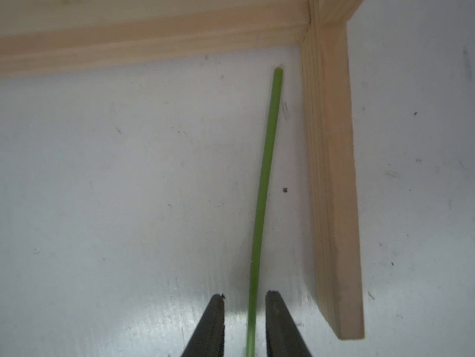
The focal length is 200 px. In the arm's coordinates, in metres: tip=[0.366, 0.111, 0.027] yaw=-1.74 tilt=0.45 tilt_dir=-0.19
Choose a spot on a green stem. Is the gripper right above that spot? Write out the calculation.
Green stem: at (278, 73)
Where the gripper would land: (233, 283)
Gap right in the picture ≈ 0.022 m
Gap up in the picture ≈ 0.106 m
Picture right, in the arm's axes = (cos(yaw), sin(yaw)) = (cos(-1.74), sin(-1.74)) = (-0.168, -0.986)
Picture up, in the arm's axes = (-sin(yaw), cos(yaw)) = (0.986, -0.168)
Move = gap right * picture right + gap up * picture up = 0.022 * (-0.168, -0.986) + 0.106 * (0.986, -0.168) = (0.101, -0.040) m
New position = tip + move = (0.366, 0.111) + (0.101, -0.040) = (0.467, 0.071) m
Length of the move = sqrt(0.101^2 + (-0.040)^2) = 0.109 m
Lined up (within 0.02 m)? 0.109 >= 0.02, so no
